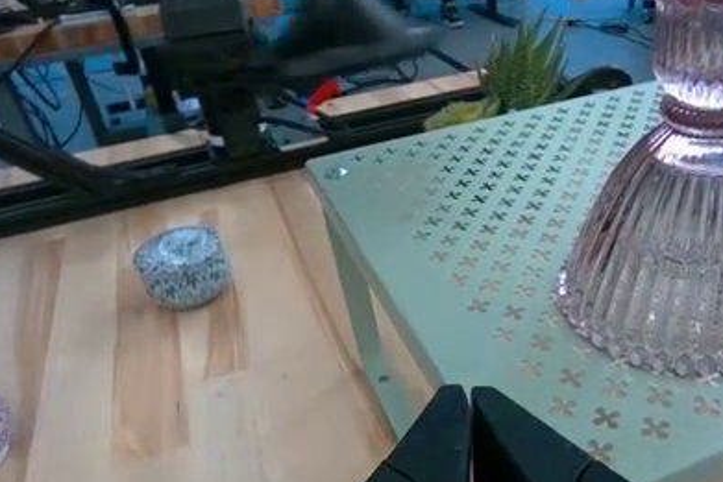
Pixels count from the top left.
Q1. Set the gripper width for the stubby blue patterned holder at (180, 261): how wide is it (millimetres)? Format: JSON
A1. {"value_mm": 57}

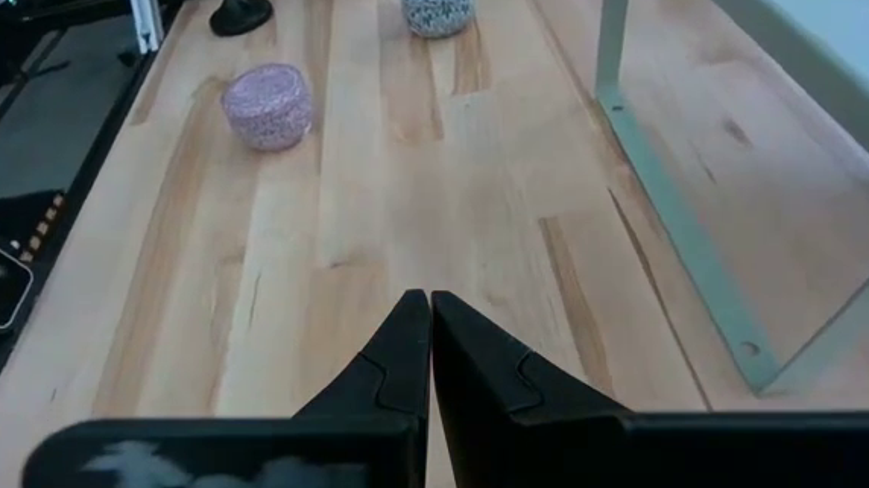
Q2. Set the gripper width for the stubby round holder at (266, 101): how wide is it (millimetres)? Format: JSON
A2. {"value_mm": 59}

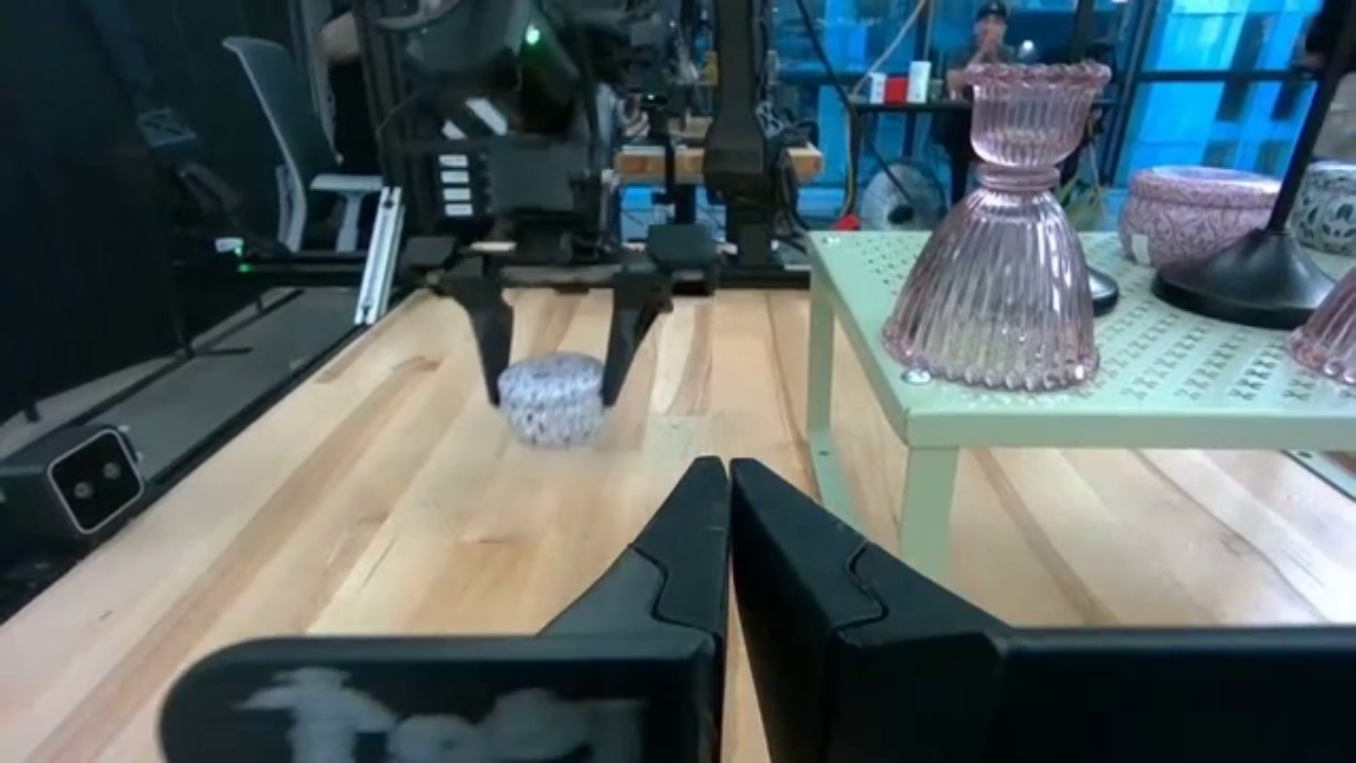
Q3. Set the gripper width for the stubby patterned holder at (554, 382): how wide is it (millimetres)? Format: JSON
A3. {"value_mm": 54}

